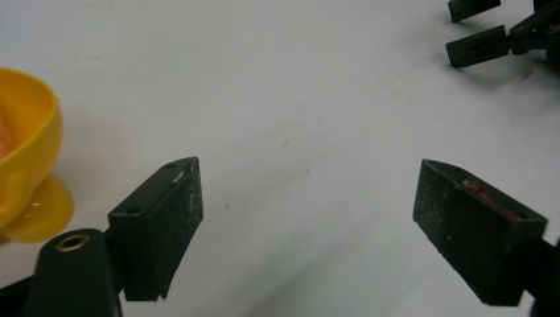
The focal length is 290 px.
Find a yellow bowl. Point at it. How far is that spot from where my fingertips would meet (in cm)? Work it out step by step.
Where the fingertips would meet: pixel (304, 177), depth ≈ 11.4 cm
Yellow bowl: pixel (36, 112), depth ≈ 12.2 cm
Ahead = object depth − fingertip depth = 12.2 − 11.4 = 0.8 cm
Right of the fingertips ≈ -11.4 cm
Down from the fingertips ≈ -2.7 cm
Total distance = √(ahead² + right² + down²) = √(0.8² + (-11.4)² + (-2.7)²) = 11.7 cm
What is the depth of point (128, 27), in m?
0.232
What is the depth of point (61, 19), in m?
0.227
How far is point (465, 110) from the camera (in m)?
0.219
